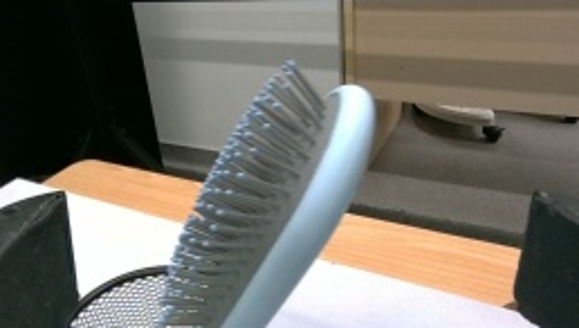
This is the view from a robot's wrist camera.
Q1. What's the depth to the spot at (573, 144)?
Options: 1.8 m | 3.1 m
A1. 1.8 m

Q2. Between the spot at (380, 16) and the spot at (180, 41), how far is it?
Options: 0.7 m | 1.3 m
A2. 0.7 m

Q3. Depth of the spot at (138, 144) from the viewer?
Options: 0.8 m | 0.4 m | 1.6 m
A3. 1.6 m

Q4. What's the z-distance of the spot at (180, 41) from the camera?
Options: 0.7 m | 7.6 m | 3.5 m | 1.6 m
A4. 1.6 m

